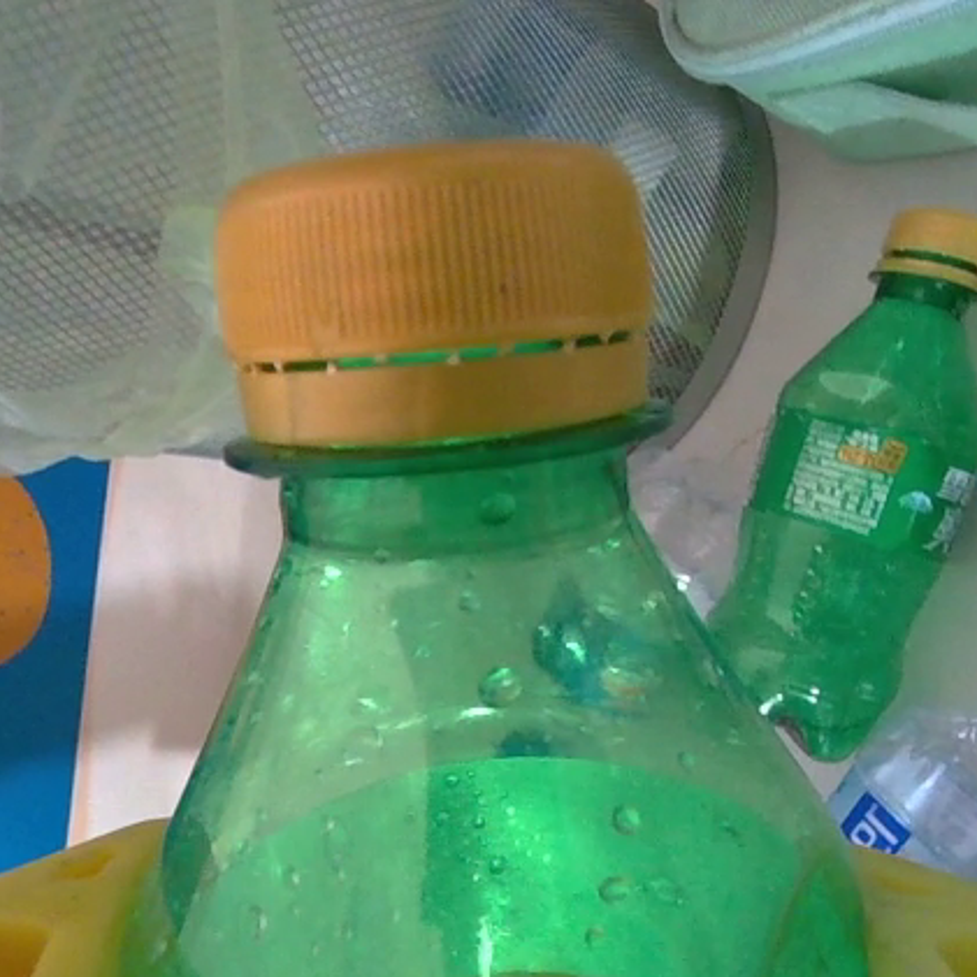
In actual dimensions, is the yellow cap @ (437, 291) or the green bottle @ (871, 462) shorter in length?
the yellow cap

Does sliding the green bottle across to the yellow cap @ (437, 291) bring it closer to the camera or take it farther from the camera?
closer

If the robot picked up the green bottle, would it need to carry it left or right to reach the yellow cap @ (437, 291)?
left

